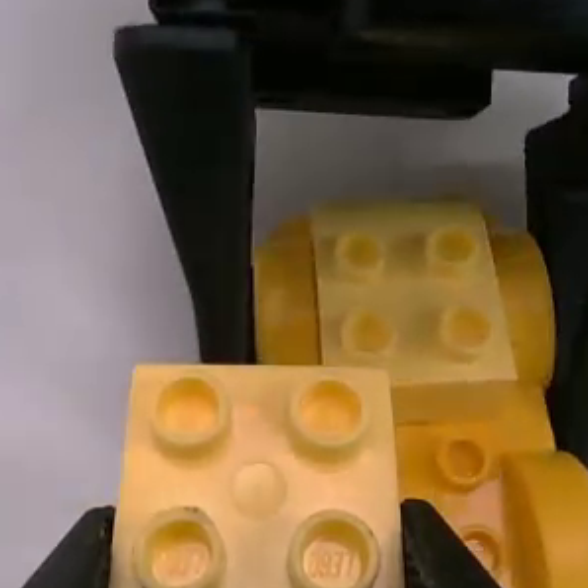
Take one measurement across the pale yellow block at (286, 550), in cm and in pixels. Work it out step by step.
True size ≈ 3.1 cm
Opposite edges: (113, 550), (401, 550)
Apparent size = 401 - 113 = 288 px
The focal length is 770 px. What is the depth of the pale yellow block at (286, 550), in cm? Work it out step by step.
Distance = focal length * true size / apparent size = 770 * 3.1 / 288 = 8.3 cm
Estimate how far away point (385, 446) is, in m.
0.09
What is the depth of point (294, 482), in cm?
8.5
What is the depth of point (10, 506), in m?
0.16
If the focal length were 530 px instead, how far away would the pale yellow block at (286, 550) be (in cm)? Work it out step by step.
Distance = focal length * true size / apparent size = 530 * 3.1 / 288 = 5.7 cm
